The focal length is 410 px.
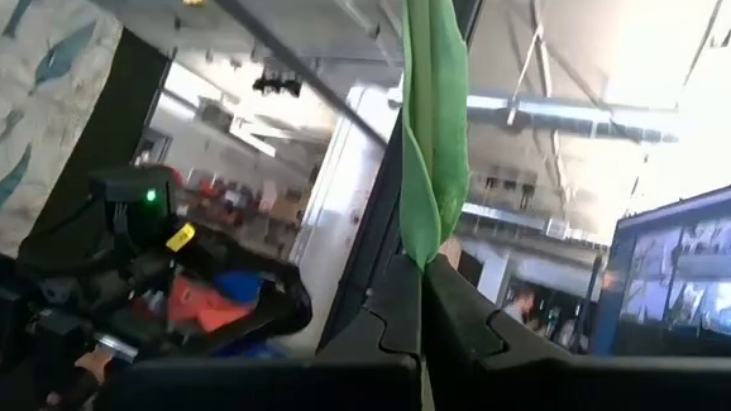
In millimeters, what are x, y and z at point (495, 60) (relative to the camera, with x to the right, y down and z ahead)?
(1042, -1166, 3227)

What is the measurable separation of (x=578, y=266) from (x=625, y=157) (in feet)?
3.81

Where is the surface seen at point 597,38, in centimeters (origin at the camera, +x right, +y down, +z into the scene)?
(165.4, -118.9, 282.0)

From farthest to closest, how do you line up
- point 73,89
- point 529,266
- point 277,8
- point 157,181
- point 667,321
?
point 529,266
point 277,8
point 73,89
point 667,321
point 157,181

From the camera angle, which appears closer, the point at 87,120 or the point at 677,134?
the point at 87,120

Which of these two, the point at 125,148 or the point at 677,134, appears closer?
the point at 125,148

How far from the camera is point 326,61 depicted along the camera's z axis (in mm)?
4093

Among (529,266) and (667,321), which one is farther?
(529,266)

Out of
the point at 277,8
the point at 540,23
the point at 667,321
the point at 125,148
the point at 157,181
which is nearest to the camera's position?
the point at 157,181

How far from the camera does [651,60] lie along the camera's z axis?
2749mm

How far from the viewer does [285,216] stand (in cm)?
413.6

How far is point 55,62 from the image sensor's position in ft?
4.87

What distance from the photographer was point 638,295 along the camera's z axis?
874 millimetres

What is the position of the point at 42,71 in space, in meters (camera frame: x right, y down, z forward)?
(-1.122, -0.466, 1.452)

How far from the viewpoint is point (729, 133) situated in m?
2.74

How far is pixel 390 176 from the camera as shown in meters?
0.36

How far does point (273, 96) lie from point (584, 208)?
11.923 ft

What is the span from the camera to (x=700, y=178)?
300.9cm

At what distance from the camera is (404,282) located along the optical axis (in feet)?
0.28

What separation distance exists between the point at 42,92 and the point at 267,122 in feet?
10.71

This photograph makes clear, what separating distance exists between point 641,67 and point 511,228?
2.17 m

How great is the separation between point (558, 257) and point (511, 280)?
541 millimetres

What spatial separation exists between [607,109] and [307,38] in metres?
2.62
